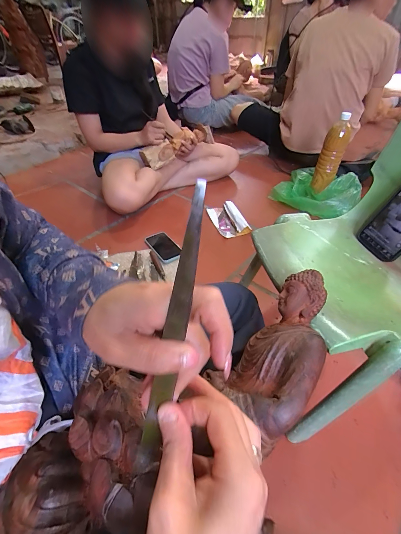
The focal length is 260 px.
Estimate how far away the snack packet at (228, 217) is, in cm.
97.2
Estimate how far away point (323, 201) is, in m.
0.983
